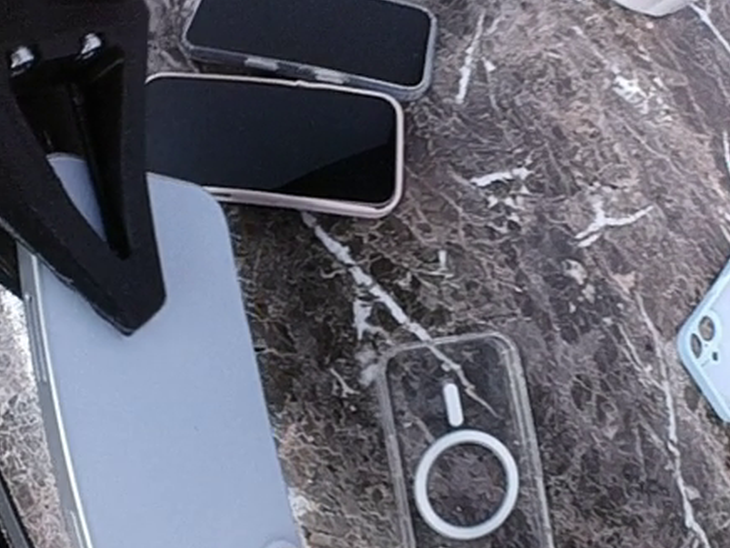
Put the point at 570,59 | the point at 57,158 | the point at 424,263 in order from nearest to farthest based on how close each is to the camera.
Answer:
1. the point at 57,158
2. the point at 424,263
3. the point at 570,59

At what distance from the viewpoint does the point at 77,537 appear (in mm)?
97

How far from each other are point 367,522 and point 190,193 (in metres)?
0.186

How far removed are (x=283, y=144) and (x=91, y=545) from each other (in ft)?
0.775

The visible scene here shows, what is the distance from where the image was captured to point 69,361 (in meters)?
0.106

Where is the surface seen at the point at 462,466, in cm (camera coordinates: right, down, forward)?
(5.0, 9.7, 27.6)

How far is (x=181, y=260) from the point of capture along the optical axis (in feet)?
0.467

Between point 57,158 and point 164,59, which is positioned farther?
point 164,59

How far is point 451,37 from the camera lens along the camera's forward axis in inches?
13.99

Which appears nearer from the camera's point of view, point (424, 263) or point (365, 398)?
point (365, 398)

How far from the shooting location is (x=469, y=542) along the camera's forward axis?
0.265 m

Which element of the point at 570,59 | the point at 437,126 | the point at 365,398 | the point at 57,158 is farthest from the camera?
the point at 570,59

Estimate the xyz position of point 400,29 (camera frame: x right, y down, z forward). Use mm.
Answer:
(23, -152, 336)

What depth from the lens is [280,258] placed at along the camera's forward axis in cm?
29.1

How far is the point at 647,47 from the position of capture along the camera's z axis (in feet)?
1.287

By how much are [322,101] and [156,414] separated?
0.749 feet

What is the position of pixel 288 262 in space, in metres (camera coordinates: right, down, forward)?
(-0.039, -0.006, 0.291)

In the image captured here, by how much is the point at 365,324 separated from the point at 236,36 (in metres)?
0.185

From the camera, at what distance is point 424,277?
302 millimetres

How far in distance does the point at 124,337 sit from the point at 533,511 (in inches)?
9.29

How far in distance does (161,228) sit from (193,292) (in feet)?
0.061

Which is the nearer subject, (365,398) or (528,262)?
(365,398)

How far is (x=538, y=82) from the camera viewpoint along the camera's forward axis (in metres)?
0.357
